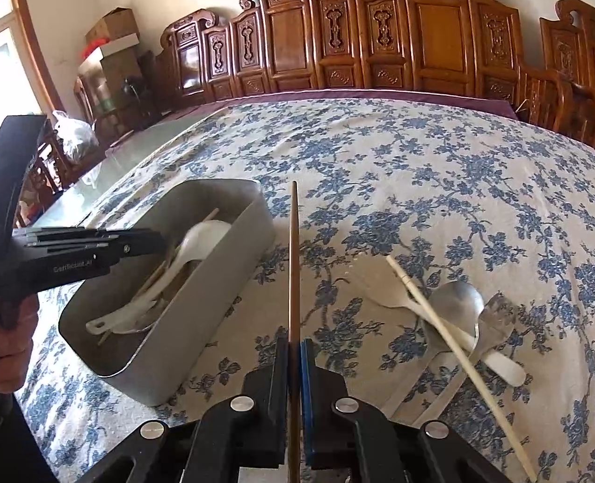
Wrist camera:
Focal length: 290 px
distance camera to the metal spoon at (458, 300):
172 mm.
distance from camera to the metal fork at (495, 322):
151 mm.
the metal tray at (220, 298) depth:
211 mm.
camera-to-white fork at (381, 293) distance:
206 mm.
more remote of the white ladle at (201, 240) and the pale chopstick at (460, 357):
The white ladle.
